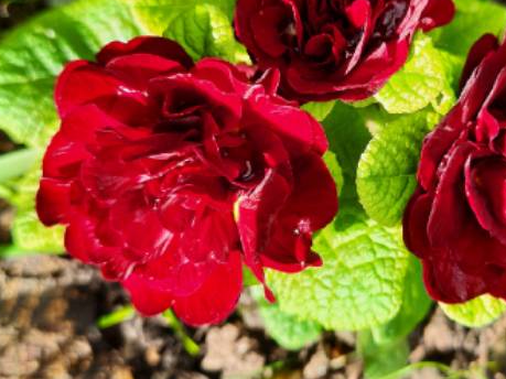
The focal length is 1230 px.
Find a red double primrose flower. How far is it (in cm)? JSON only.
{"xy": [182, 176], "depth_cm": 13.1}
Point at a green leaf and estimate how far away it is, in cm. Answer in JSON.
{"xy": [44, 61], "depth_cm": 16.8}
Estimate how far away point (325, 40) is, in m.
0.14
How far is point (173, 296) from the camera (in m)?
0.14
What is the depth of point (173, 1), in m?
0.16
